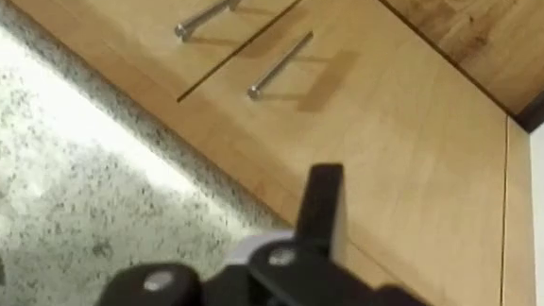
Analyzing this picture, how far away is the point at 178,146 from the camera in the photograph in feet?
1.857

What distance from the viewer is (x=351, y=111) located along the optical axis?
2.836 ft

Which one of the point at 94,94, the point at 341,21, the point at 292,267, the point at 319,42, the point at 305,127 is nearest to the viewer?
the point at 292,267

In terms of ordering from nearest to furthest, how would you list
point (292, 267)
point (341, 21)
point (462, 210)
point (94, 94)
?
point (292, 267)
point (94, 94)
point (462, 210)
point (341, 21)

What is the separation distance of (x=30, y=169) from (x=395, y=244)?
0.346 meters

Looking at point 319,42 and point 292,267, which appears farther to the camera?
point 319,42

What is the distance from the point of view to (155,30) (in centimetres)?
71.3

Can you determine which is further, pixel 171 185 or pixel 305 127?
pixel 305 127

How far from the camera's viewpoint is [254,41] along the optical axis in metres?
0.835

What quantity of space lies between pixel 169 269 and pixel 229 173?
514 millimetres

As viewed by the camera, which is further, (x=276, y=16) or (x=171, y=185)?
(x=276, y=16)

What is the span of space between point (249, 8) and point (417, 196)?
1.038ft

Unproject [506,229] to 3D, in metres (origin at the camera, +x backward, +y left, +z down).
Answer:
(-0.907, -0.317, 0.105)

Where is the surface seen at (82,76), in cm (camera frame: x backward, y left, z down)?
(-55.7, 13.9, -5.9)

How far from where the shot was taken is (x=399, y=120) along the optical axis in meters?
0.937

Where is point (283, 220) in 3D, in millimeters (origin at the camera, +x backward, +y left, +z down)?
(-579, -11, 55)

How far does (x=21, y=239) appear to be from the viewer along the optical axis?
0.626m

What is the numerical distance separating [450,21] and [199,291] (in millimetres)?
1252

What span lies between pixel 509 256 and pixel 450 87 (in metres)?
0.395

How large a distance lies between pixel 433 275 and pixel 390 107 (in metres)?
0.301

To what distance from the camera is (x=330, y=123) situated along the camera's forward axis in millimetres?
810

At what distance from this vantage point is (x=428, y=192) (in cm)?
84.1

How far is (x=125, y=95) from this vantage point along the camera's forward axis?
0.566 meters
